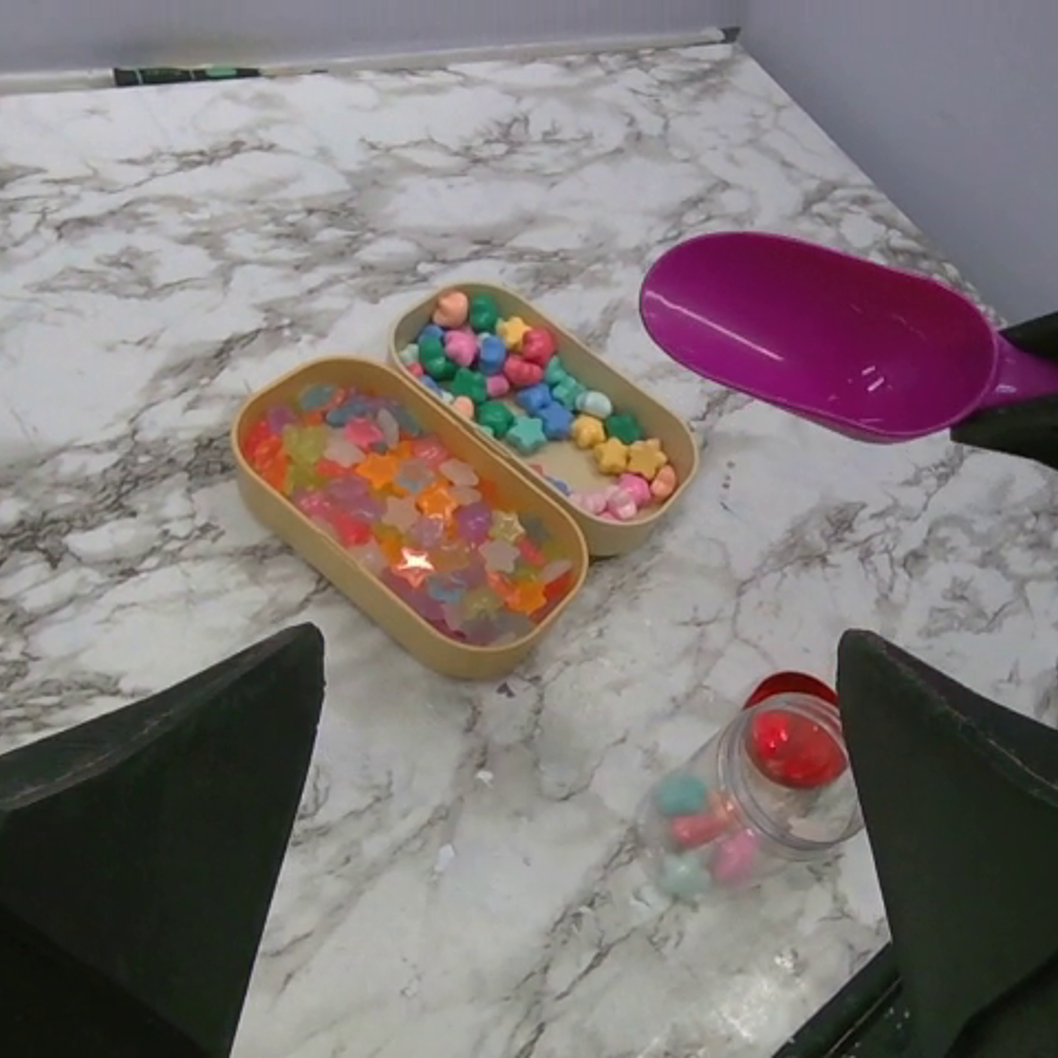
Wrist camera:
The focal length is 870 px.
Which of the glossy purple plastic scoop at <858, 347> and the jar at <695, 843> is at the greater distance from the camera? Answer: jar
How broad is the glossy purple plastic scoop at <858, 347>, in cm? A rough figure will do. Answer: 6
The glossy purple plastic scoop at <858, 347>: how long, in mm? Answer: 129
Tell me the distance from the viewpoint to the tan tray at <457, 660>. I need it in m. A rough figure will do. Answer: 0.41
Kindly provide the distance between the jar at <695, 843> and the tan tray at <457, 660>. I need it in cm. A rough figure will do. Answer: 14
